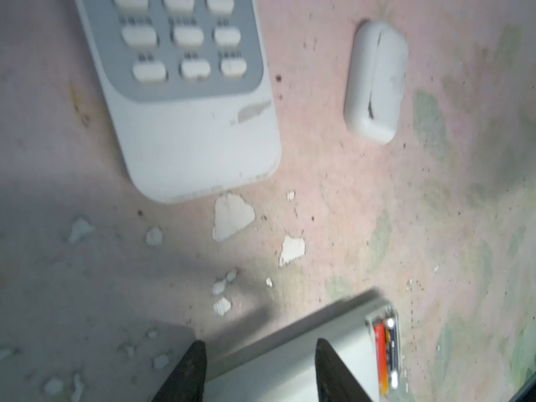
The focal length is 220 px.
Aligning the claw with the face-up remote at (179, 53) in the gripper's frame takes 0.9 inches to the left and 3.9 inches up.
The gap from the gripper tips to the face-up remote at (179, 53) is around 4.1 inches.
